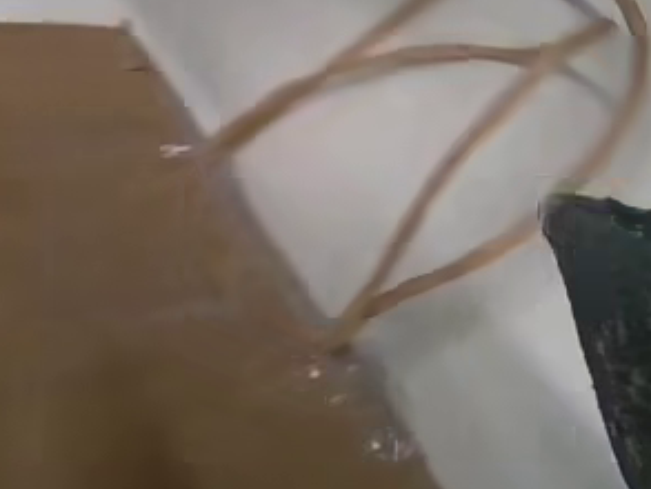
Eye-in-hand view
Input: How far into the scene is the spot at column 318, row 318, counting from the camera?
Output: approx. 19.2 centimeters
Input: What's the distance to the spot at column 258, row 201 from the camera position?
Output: approx. 21.6 centimeters
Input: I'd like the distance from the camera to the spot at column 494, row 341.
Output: approx. 18.0 centimeters
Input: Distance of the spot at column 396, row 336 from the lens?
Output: approx. 18.5 centimeters
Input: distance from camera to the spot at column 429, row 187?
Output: approx. 20.3 centimeters
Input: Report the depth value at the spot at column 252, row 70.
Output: approx. 23.2 centimeters
